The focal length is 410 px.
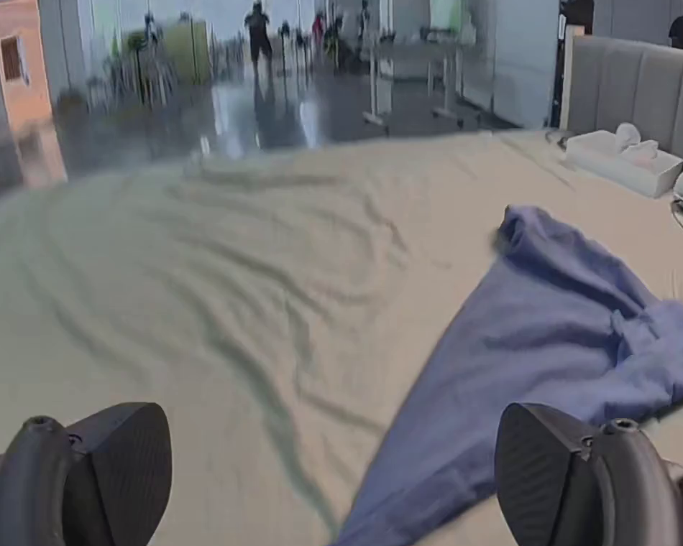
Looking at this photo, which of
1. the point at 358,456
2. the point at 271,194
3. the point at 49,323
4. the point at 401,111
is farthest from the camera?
the point at 401,111

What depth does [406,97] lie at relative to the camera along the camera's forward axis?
4.649m

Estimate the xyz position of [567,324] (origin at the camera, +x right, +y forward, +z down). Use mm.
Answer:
(269, 441, 67)

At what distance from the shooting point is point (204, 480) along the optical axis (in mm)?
313

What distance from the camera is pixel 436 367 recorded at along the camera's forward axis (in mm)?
412

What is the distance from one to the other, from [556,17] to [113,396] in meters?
3.270

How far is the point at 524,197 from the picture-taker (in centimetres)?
79.0

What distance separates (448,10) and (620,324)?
4.271 metres

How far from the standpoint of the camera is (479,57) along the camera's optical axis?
3.682m

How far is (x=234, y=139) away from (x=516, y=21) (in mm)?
2721

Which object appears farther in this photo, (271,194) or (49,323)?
(271,194)

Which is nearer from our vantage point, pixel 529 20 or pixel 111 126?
pixel 529 20

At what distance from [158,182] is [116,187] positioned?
4.75 inches

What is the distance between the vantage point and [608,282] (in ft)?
1.632

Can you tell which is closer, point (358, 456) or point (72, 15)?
point (358, 456)

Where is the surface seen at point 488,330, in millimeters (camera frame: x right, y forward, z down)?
(169, 453, 70)

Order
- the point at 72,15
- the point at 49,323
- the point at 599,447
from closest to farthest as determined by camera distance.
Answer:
the point at 599,447, the point at 49,323, the point at 72,15

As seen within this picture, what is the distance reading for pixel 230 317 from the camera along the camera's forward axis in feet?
1.647

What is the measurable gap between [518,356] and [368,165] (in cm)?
68.4

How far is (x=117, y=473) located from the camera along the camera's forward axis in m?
0.076

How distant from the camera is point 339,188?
0.853 m

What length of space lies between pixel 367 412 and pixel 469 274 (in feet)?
0.918

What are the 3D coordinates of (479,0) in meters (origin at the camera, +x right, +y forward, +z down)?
(1.420, 3.357, -2.728)
